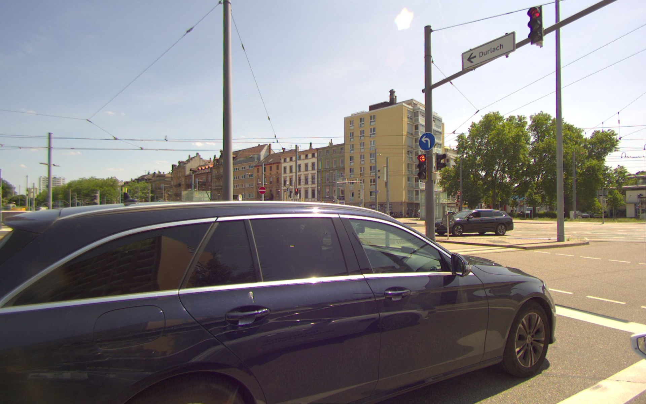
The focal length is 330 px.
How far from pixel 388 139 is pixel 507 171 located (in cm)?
2342

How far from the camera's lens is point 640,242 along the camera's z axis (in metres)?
13.8

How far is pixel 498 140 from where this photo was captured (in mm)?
57589

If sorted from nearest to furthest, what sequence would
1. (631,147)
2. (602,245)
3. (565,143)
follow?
(602,245), (631,147), (565,143)

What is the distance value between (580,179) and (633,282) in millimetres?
70555

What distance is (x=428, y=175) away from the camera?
7431 cm

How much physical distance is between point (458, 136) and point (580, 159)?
21472 millimetres

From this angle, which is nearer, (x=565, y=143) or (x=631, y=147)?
(x=631, y=147)

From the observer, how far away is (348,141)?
77587mm

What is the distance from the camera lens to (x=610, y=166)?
64.7 meters

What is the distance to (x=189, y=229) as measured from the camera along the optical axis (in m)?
1.93

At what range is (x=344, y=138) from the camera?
78266mm

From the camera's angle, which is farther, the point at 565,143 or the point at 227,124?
the point at 565,143

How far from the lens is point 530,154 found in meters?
60.8

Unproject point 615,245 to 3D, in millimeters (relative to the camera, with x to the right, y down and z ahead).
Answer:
(11446, 1543, 13054)

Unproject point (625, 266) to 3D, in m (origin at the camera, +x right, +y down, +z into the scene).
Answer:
(7.71, 1.53, 8.50)

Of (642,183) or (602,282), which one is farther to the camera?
(642,183)

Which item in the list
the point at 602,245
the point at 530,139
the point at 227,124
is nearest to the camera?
the point at 227,124

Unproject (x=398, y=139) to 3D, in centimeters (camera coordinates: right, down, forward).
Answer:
(1519, -1286, 6843)

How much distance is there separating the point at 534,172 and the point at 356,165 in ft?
119

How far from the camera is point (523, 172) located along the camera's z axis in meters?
63.9

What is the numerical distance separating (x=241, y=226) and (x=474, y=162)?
68.0 meters

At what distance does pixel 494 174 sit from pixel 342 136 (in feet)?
111
